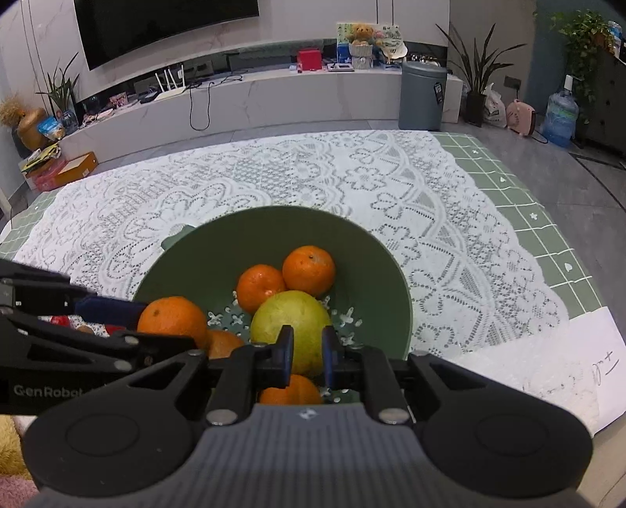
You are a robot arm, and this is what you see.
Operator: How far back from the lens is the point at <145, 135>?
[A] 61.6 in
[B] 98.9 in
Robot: [A]
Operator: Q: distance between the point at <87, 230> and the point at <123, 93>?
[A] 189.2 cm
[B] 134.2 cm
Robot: [A]
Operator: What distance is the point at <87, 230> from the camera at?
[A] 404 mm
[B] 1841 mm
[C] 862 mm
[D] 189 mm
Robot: [A]
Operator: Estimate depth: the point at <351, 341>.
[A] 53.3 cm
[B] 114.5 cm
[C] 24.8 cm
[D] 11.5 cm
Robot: [C]
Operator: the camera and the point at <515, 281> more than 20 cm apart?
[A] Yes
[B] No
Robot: [A]
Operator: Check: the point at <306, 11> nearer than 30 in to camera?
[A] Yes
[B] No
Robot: [B]
